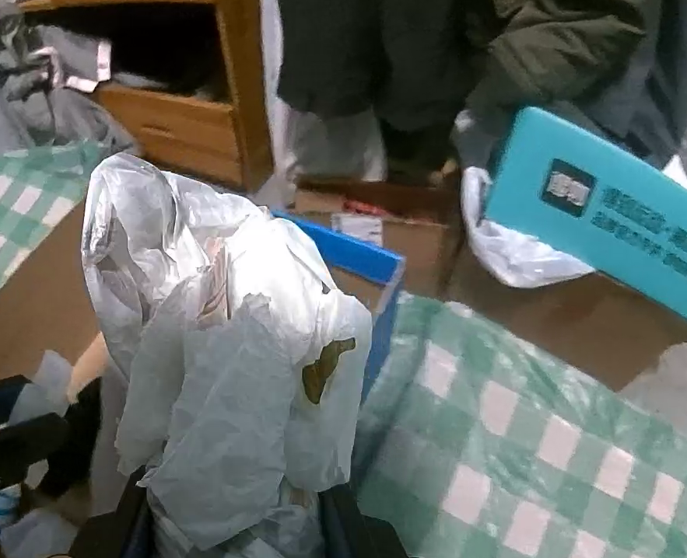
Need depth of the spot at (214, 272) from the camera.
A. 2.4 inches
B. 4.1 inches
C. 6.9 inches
B
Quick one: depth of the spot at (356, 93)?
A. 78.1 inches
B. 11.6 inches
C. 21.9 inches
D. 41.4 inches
C
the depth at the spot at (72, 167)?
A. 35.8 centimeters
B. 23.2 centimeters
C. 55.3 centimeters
C
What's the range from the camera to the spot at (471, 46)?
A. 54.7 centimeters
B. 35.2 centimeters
A
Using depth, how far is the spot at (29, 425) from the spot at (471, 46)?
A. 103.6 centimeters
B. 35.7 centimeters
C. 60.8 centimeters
C
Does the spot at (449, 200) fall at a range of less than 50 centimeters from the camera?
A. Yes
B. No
B
